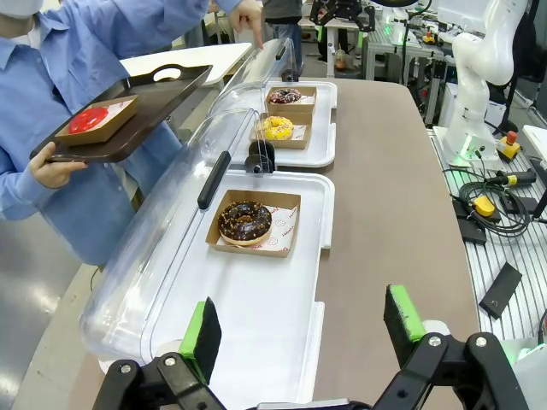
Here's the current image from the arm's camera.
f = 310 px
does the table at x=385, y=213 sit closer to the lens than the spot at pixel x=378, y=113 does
yes
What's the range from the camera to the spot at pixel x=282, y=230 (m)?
0.547 metres
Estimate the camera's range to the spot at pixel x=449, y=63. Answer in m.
2.170 metres
